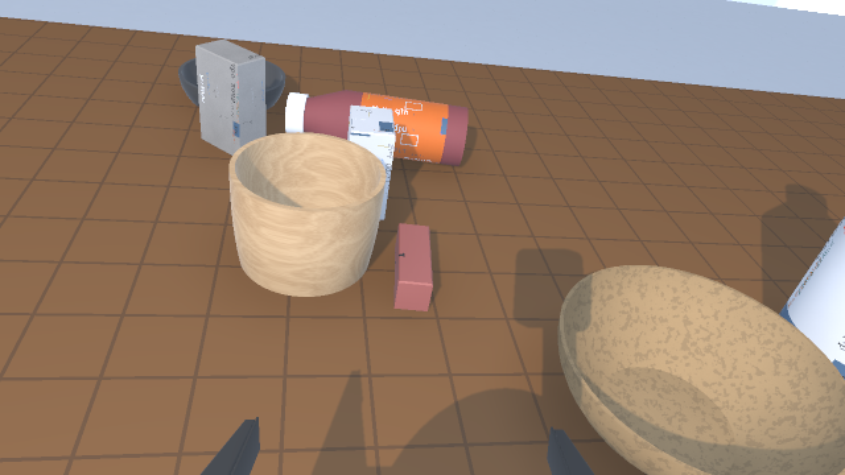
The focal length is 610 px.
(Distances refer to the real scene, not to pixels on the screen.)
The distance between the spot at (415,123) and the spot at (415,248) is 13.0 cm.
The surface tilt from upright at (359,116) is 90 degrees.
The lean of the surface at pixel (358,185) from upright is 2 degrees.
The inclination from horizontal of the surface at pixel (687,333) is 49 degrees.
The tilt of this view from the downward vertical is 55 degrees.
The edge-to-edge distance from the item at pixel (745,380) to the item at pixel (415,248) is 7.0 cm.
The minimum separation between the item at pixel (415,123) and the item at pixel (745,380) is 16.8 cm.
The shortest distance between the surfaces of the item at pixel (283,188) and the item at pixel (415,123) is 7.6 cm.
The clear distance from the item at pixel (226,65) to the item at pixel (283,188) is 7.4 cm.
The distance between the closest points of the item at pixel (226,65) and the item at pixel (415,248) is 14.0 cm.
